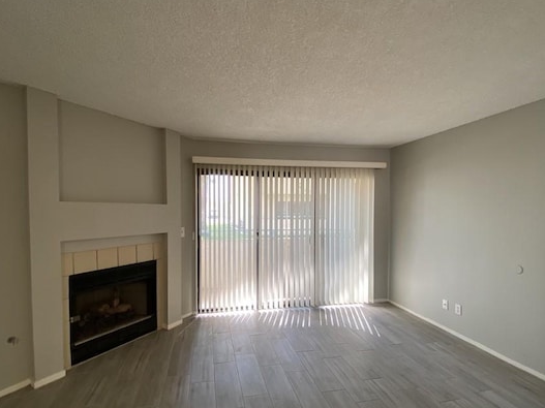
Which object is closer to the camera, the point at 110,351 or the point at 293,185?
the point at 110,351

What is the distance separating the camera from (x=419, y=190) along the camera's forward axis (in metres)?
3.80

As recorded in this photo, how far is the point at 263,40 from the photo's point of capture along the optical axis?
155 cm

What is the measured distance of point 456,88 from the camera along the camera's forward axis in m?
2.23

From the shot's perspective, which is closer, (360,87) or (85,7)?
(85,7)

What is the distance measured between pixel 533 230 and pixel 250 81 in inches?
112

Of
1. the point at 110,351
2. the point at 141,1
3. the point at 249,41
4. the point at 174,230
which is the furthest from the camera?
the point at 174,230

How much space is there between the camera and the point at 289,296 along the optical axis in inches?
156

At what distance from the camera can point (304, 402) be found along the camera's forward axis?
1.96 m

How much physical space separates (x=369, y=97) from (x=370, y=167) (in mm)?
1981

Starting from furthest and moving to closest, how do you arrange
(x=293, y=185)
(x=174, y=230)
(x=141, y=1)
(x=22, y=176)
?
1. (x=293, y=185)
2. (x=174, y=230)
3. (x=22, y=176)
4. (x=141, y=1)

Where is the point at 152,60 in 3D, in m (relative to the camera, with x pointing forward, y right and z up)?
(1.72, -0.79, 0.93)

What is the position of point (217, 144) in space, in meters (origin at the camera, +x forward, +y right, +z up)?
(3.70, -0.79, 0.83)

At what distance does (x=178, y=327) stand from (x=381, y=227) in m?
3.35

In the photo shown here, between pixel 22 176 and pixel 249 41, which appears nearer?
pixel 249 41

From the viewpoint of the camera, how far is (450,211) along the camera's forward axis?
3.33m

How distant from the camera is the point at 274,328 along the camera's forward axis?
128 inches

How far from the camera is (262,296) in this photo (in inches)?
151

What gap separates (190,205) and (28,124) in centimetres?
186

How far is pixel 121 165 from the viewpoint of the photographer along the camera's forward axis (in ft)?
9.15

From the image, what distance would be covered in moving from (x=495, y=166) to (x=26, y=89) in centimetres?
437

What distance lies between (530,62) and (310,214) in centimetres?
266

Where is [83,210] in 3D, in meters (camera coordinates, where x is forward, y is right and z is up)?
(2.33, -1.75, -0.06)
